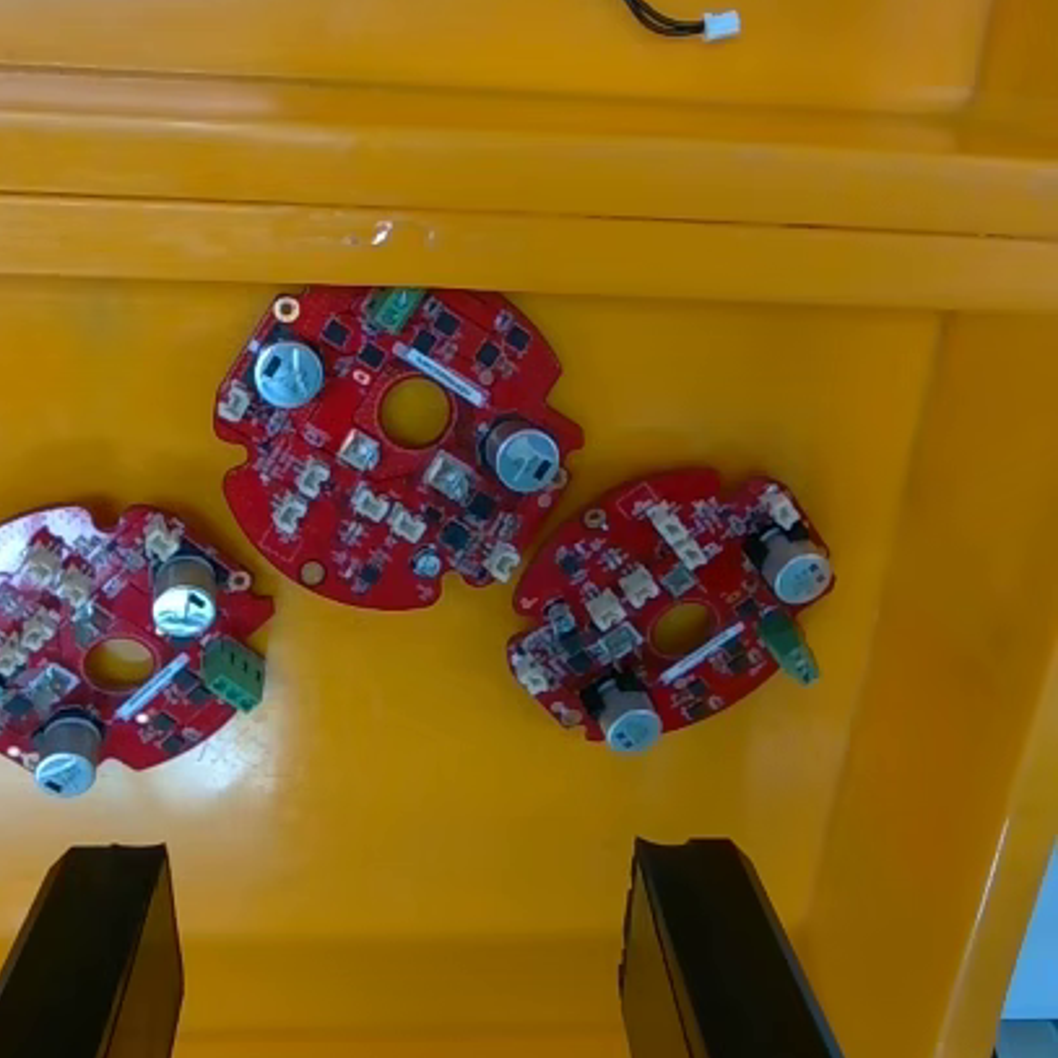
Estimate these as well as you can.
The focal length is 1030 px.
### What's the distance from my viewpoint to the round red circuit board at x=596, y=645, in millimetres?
~286 mm

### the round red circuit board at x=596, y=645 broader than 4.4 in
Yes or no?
no

